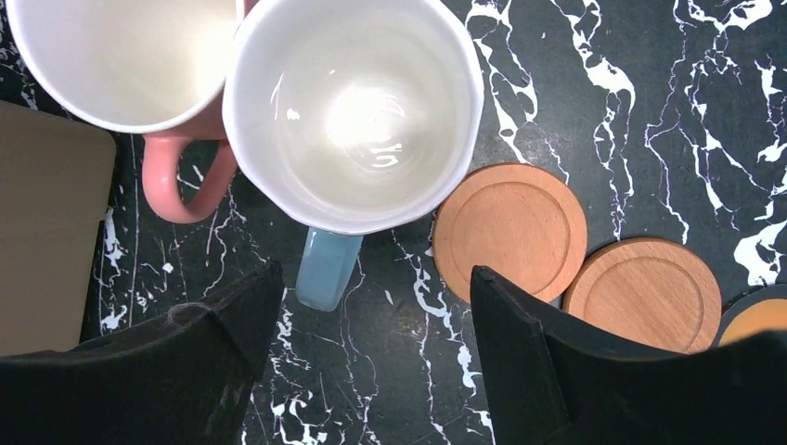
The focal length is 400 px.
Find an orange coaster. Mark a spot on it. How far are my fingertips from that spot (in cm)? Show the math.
Where the fingertips would meet: at (372, 274), depth ≈ 14.9 cm
Orange coaster: at (509, 226), depth ≈ 23.5 cm
Ahead = object depth − fingertip depth = 23.5 − 14.9 = 8.6 cm
Right of the fingertips ≈ 7.5 cm
Down from the fingertips ≈ -1.8 cm
Total distance = √(ahead² + right² + down²) = √(8.6² + 7.5² + (-1.8)²) = 11.6 cm
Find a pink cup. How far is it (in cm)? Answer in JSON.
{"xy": [123, 57], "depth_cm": 16.1}
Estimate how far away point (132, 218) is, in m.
0.254
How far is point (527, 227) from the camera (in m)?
0.235
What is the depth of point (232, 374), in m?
0.103
